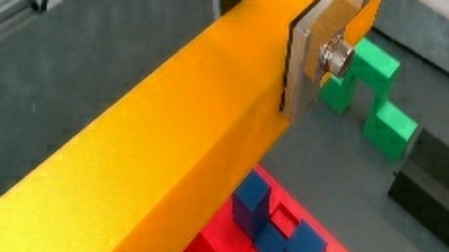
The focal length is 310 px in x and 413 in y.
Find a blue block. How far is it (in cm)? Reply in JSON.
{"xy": [264, 202], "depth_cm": 32.0}
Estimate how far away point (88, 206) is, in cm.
10.1
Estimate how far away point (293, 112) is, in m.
0.139
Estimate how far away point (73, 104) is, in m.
0.396
